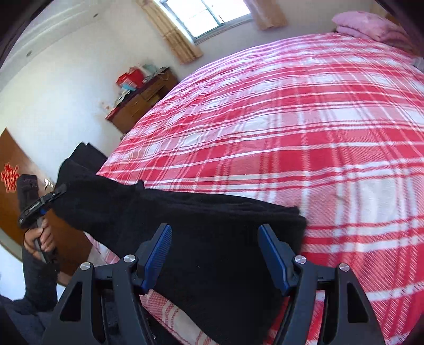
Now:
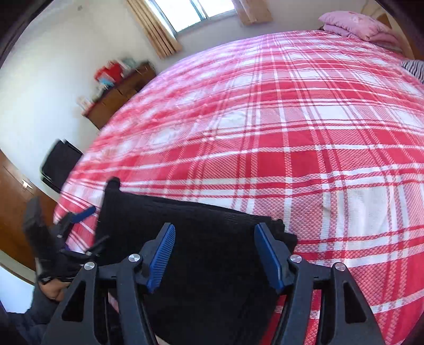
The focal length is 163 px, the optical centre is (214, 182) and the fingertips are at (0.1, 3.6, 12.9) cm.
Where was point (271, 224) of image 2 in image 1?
[291, 211]
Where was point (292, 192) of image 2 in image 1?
[310, 184]
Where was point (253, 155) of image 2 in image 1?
[275, 153]
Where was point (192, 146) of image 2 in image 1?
[219, 147]
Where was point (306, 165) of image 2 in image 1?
[322, 160]
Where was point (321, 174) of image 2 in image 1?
[335, 168]
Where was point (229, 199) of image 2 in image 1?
[252, 192]
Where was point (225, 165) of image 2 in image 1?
[250, 163]
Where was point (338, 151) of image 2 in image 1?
[351, 148]
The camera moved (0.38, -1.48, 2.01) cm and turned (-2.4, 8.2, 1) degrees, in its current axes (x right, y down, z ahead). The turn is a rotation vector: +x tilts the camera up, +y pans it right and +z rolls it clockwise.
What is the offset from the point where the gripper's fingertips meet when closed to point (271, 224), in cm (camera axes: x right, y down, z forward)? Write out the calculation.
Match in image 1: (291, 211)
Lens distortion: small
With the camera's turn undone = (291, 211) rotated by (2.4, -8.2, -1) degrees = (264, 202)
Shift in y = 202 − 224 = -22 px
Pixels from centre = 202 − 182 = 20 px
Depth = (focal length × move down − pixels from centre × move ahead) / shift = (163 × (-1.48) − 20 × 2.01) / (-22) = (-241.24 − 40.2) / (-22) = -281.44 / (-22) = 12.8 cm
Right of the camera ≈ 4.9 cm
Down from the camera ≈ 3.5 cm
Offset = (right, down, depth) − fingertips = (4.9, 3.5, 12.8) − (0.1, 3.6, 12.9) = (4.8, -0.1, -0.1) cm
If I closed now, would that point be between the fingertips? maybe
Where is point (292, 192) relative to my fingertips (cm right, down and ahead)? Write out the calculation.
Match in image 1: (310, 184)
Lens distortion: large, but it mostly cancels out here
With the camera's turn undone = (310, 184) rotated by (2.4, -8.2, -1) degrees = (281, 176)
Shift in y = 176 − 192 = -16 px
Pixels from centre = 176 − 182 = -6 px
Depth = (focal length × move down − pixels from centre × move ahead) / shift = (163 × (-1.48) − (-6) × 2.01) / (-16) = (-241.24 − (-12.06)) / (-16) = -229.18 / (-16) = 14.3 cm
Right of the camera ≈ 7.6 cm
Down from the camera ≈ 1.0 cm
Offset = (right, down, depth) − fingertips = (7.6, 1.0, 14.3) − (0.1, 3.6, 12.9) = (7.5, -2.6, 1.4) cm
If I closed now, would that point be between the fingertips? no
